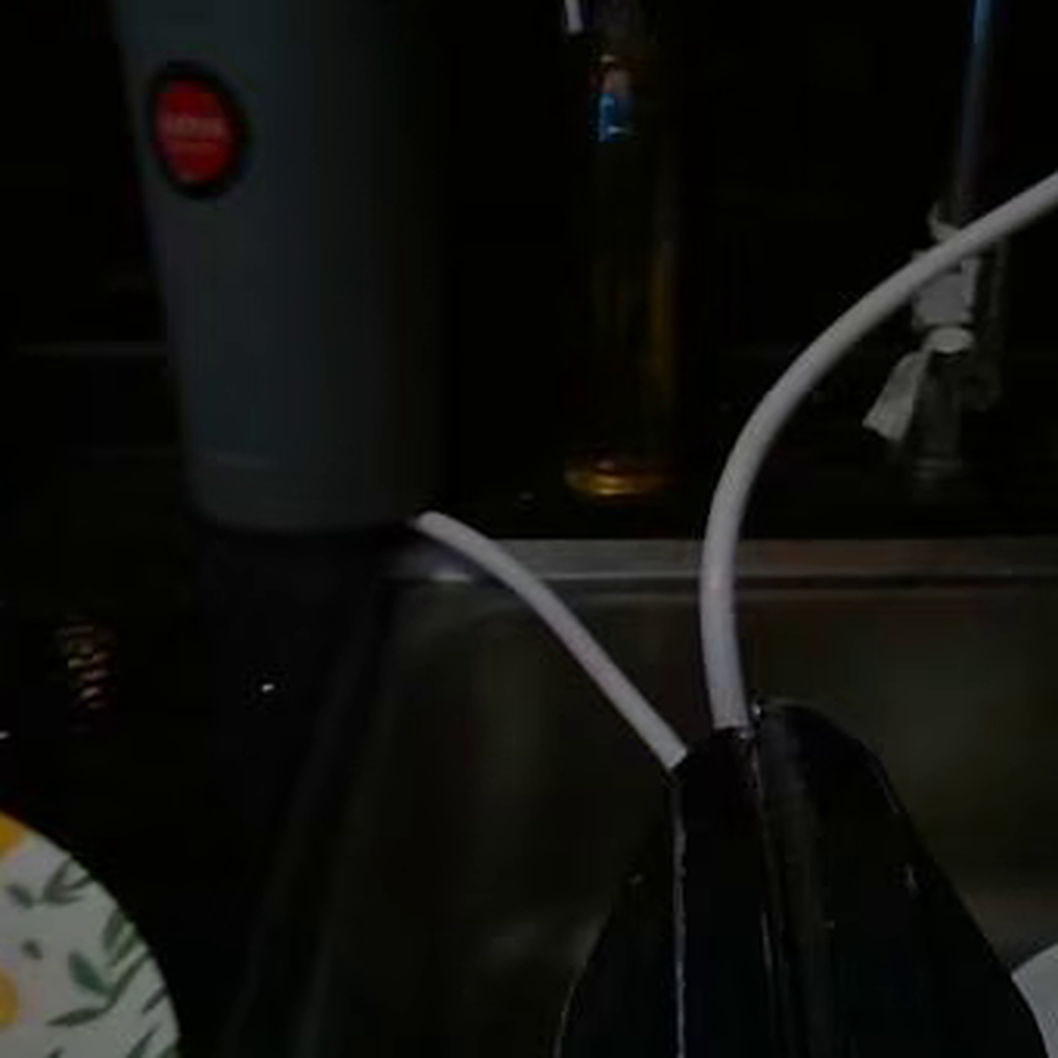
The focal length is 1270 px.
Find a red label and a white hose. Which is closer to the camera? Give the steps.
Red label: pixel (197, 116), depth ~ 45.4 cm
White hose: pixel (429, 525), depth ~ 54.6 cm
Depths: 45.4 < 54.6
Answer: red label
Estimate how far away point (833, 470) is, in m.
0.630
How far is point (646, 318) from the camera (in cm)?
55.7
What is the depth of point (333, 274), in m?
0.481
